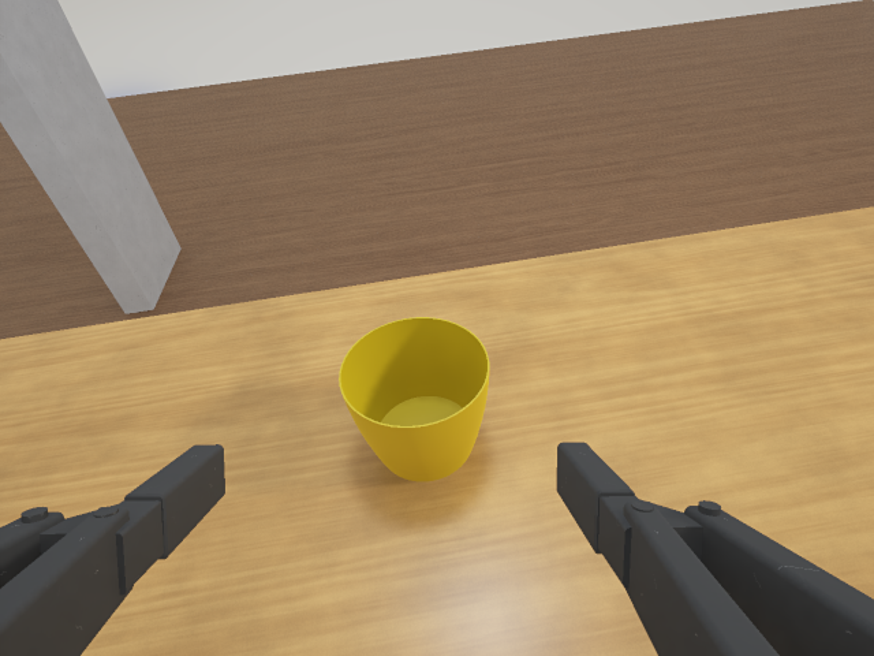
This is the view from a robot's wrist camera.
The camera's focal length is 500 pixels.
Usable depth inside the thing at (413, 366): 69 mm
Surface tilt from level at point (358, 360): 86 degrees
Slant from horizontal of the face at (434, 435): 86 degrees
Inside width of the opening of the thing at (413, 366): 90 mm
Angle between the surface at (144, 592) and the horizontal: 0 degrees
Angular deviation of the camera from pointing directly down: 48 degrees
